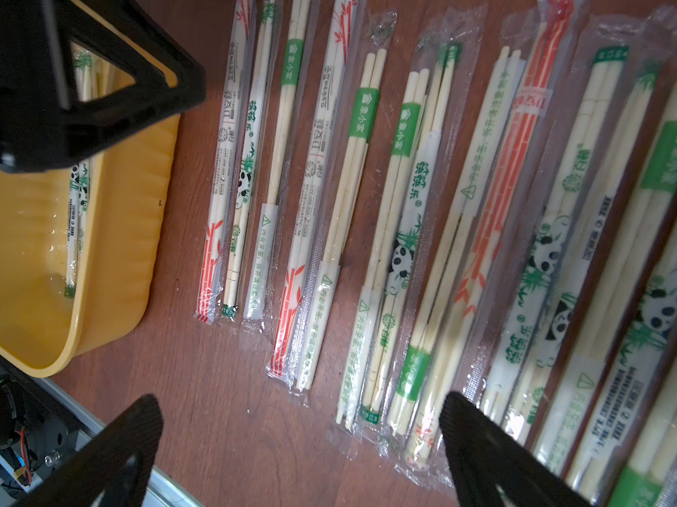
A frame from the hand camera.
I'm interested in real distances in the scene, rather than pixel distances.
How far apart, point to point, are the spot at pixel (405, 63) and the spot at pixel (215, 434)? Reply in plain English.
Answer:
Roughly 26.3cm in a straight line.
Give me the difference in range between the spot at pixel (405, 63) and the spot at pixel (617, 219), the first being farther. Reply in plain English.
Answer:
The spot at pixel (405, 63) is 2.2cm farther back.
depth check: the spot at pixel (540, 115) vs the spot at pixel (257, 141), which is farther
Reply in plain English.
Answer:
The spot at pixel (257, 141) is further away.
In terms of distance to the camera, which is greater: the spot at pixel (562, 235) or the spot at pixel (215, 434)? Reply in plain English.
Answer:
The more distant is the spot at pixel (215, 434).
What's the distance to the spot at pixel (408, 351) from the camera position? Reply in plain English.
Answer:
Looks like 16.4cm.
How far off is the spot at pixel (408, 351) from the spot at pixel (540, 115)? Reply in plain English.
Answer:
Roughly 12.7cm in a straight line.
